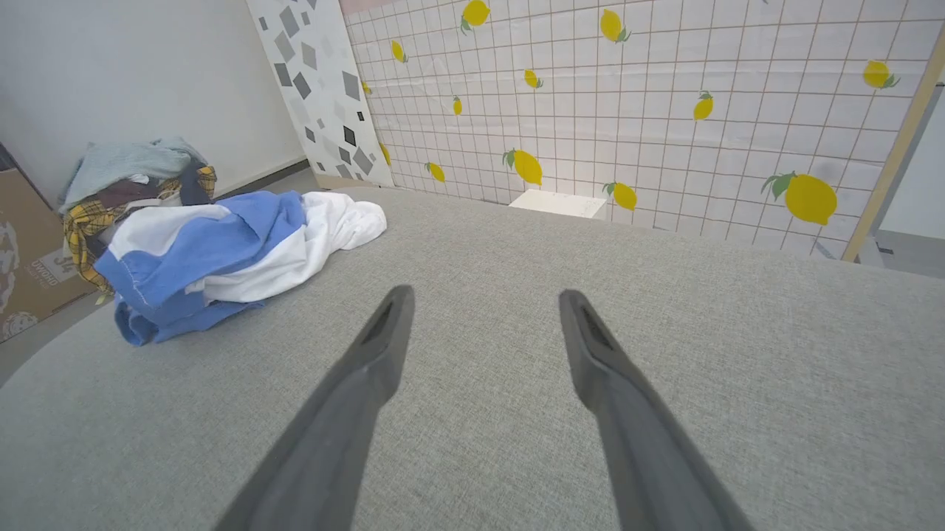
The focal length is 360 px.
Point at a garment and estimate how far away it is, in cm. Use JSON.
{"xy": [198, 260], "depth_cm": 27.4}
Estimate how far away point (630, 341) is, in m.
0.230
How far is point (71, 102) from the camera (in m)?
1.291
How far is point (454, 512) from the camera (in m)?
0.165
